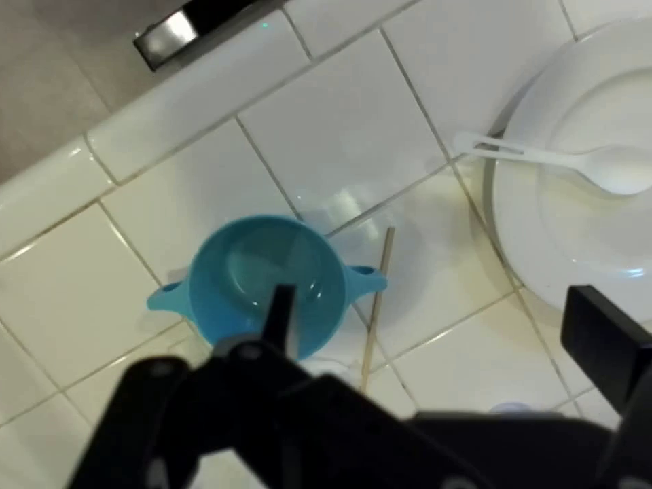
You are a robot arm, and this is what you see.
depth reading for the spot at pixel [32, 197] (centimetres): 34
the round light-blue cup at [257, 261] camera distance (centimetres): 36
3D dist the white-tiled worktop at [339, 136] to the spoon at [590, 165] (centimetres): 17
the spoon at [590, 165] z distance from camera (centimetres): 33
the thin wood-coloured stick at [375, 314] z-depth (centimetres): 37
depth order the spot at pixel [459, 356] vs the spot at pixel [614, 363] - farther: spot at pixel [459, 356]
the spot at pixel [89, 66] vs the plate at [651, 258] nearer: plate at [651, 258]
